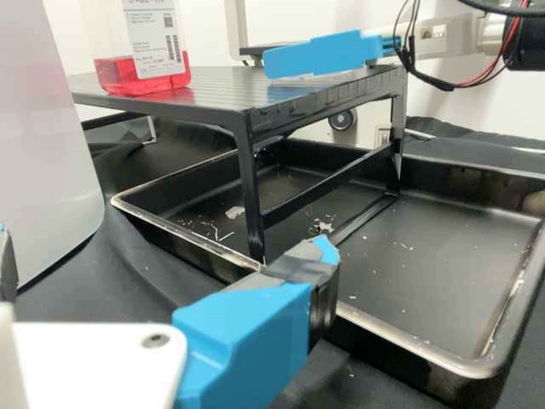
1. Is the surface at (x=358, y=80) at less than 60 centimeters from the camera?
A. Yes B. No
A
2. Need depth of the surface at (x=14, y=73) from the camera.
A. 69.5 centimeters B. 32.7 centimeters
B
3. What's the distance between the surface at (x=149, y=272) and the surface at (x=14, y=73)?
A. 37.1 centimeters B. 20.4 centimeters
B
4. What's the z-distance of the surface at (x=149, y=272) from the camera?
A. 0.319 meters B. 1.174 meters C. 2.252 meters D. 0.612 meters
A
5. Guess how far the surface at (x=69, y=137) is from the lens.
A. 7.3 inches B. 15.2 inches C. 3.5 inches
B
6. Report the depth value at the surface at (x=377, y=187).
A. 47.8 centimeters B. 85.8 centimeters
A
